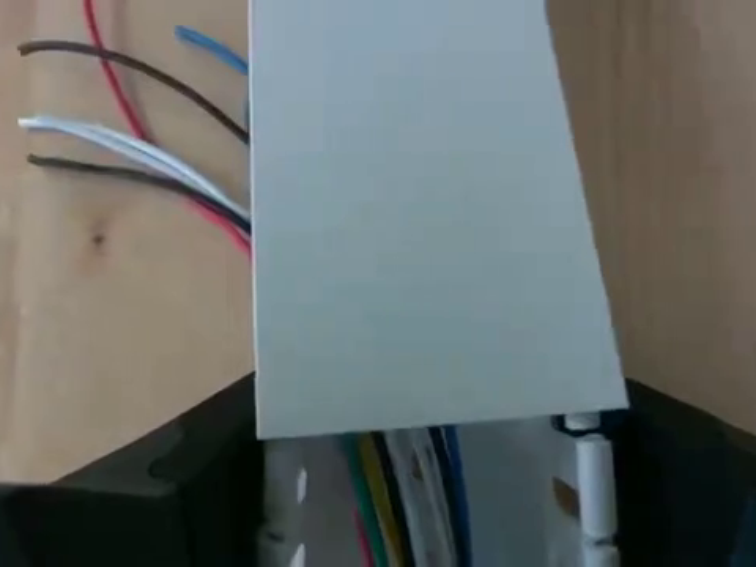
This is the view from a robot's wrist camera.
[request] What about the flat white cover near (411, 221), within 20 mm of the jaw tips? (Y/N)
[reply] N
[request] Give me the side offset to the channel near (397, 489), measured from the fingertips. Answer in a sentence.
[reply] Seen from the wrist camera, the channel near (397, 489) is offset from the fingertips by 6 mm to the left.
